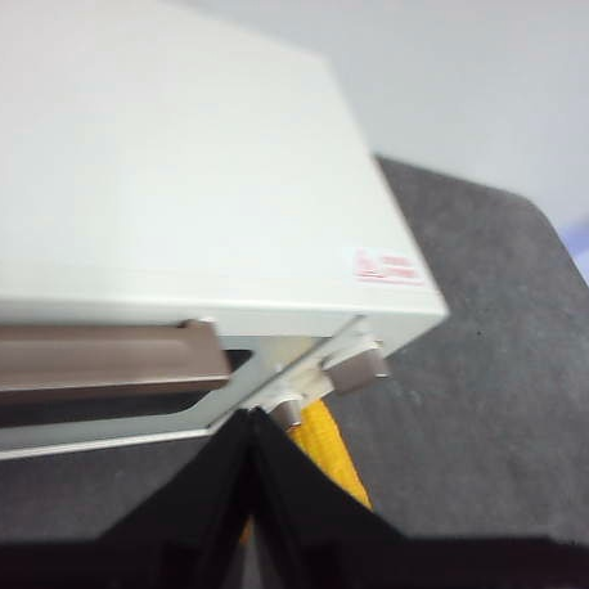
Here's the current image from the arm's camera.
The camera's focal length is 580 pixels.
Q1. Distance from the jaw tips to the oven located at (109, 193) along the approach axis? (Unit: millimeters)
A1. ~124 millimeters

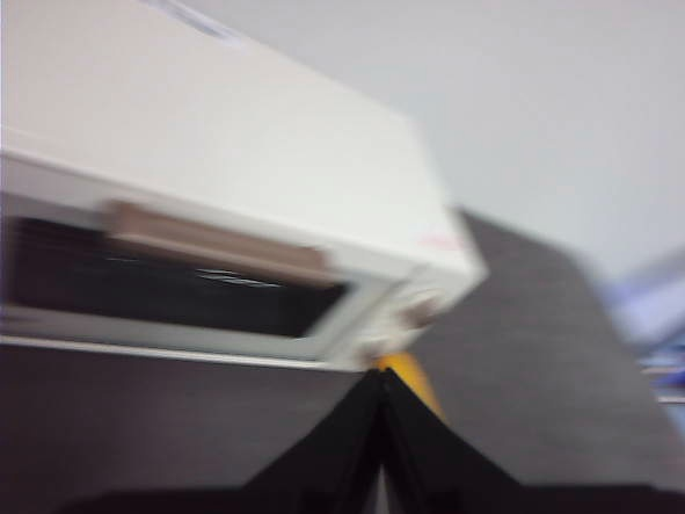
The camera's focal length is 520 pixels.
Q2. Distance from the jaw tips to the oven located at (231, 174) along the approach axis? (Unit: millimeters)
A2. ~222 millimeters

